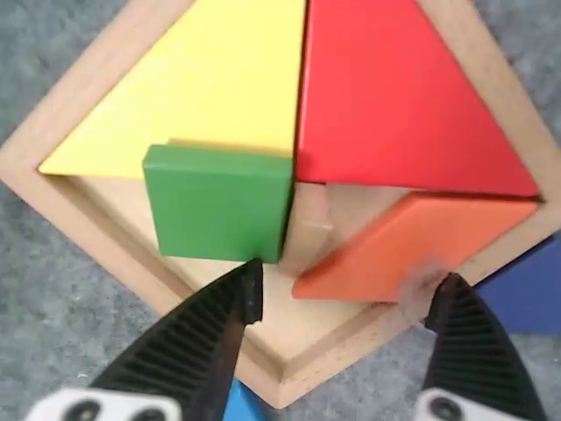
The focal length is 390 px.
How far is the spot at pixel (31, 365) to the green square at (219, 202)? Report lengths in millimetres.
Roughly 104 millimetres.
How much distance separates the camera from the yellow triangle at (210, 96)? Report lengths in millimetres.
Roughly 101 millimetres.
In this image, which is closer: the green square at (219, 202) or the spot at pixel (30, 364)?
The green square at (219, 202).
Determine the distance from the red triangle at (394, 105) to the spot at pixel (31, 406). Report lengths in millimetres.
Roughly 170 millimetres.
